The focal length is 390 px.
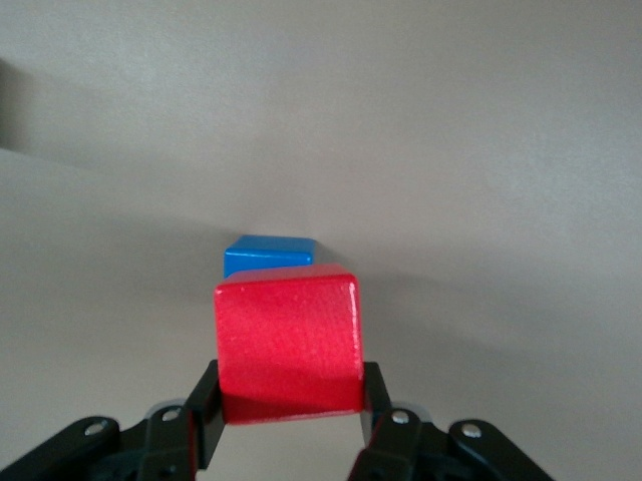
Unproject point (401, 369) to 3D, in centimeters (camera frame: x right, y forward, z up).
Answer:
(5.6, 27.9, -9.2)

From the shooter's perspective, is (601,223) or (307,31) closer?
(307,31)

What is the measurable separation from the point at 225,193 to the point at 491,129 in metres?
0.177

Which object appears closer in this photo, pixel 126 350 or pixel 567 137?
pixel 567 137

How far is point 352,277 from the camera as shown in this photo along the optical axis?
134 mm

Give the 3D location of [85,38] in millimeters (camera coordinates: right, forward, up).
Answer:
(-148, 240, 127)

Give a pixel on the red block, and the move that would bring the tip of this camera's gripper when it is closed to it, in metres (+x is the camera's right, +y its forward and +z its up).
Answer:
(290, 347), offset (-0.001, -0.030, 0.024)

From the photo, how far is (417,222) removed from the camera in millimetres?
259

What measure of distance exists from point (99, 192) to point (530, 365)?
323 millimetres

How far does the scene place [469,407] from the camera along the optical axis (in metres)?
0.284

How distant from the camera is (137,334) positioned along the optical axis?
0.277 meters

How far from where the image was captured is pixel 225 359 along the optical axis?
133 millimetres

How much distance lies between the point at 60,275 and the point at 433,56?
28.9 centimetres

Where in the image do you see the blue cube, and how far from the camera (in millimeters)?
(268, 255), 214 millimeters

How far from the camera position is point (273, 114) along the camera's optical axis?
0.247 metres

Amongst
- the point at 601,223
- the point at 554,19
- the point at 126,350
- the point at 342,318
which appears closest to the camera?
the point at 342,318

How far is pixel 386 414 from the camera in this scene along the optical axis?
0.382ft

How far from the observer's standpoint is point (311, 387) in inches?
5.29

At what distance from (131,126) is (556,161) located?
0.906ft
